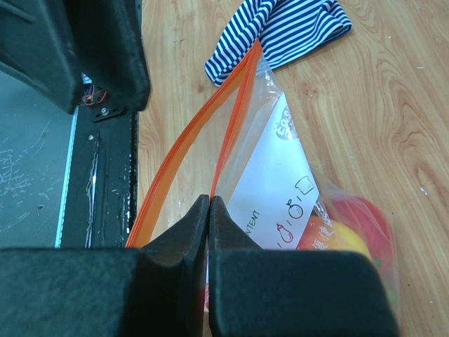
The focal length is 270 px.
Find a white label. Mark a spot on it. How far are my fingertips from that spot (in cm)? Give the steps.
Where the fingertips would meet: pixel (210, 202), depth ≈ 14.9 cm
White label: pixel (275, 196), depth ≈ 17.0 cm
Forward = object depth - fingertip depth = 17.0 - 14.9 = 2.1 cm
Right of the fingertips ≈ 3.9 cm
Down from the fingertips ≈ -0.1 cm
Distance = √(forward² + right² + down²) = √(2.1² + 3.9² + (-0.1)²) = 4.4 cm
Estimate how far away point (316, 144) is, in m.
0.347
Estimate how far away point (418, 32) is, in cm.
36.4
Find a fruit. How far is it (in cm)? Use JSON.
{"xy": [320, 235], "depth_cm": 17.7}
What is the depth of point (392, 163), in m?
0.311
